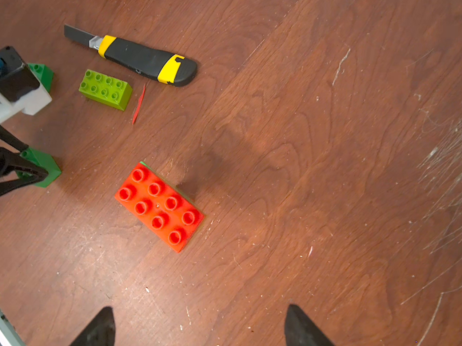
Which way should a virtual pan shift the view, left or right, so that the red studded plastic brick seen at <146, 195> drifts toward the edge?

right

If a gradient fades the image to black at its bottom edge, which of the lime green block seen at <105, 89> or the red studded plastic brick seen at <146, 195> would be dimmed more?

the red studded plastic brick

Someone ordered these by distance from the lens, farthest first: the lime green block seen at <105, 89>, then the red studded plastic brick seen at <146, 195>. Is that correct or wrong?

correct

